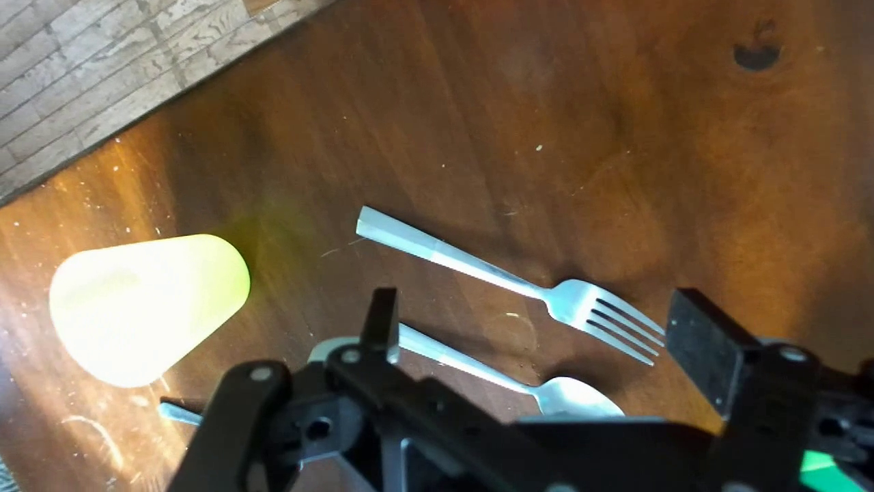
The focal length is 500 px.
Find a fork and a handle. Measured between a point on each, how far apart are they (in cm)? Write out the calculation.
Fork: at (584, 306), depth ≈ 28.3 cm
Handle: at (384, 229), depth ≈ 30.3 cm
Gap across the image ≈ 12.3 cm
Depth gap = 30.3 − 28.3 = 2.0 cm
Straight-line distance = √(gap across the image² + depth gap²) = √(12.3² + 2.0²) = 12.5 cm
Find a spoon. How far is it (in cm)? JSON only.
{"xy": [565, 397], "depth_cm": 29.7}
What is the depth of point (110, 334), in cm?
26.5
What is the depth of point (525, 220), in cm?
28.1
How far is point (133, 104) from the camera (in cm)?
122.3
